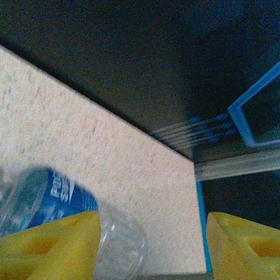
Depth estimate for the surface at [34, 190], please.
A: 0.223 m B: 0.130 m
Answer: B
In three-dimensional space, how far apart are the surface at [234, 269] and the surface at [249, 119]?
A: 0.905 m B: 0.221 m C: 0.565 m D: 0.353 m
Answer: D
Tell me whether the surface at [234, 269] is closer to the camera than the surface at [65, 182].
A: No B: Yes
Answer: B
